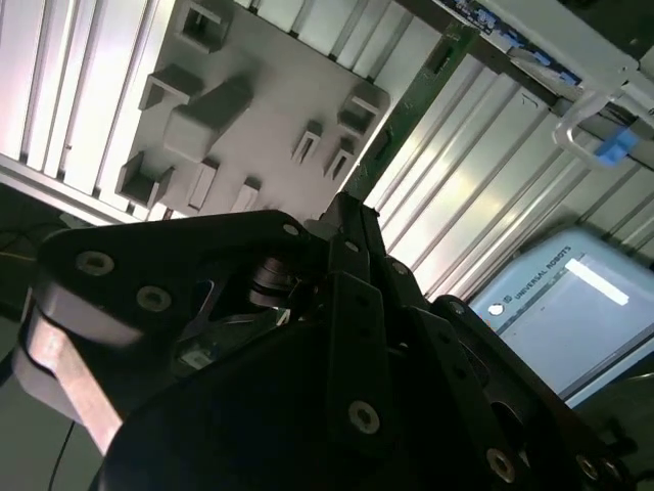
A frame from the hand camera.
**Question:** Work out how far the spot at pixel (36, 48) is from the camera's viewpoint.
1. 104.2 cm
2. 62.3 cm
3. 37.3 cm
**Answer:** 3

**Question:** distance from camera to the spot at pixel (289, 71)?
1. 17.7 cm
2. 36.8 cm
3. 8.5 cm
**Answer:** 2

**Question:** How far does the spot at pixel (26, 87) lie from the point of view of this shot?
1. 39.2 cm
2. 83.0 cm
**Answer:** 1

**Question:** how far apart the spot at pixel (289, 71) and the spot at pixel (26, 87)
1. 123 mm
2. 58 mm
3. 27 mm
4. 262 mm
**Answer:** 4

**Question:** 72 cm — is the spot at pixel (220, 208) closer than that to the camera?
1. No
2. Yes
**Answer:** 2

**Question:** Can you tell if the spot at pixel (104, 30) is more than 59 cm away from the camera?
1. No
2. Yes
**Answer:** 1

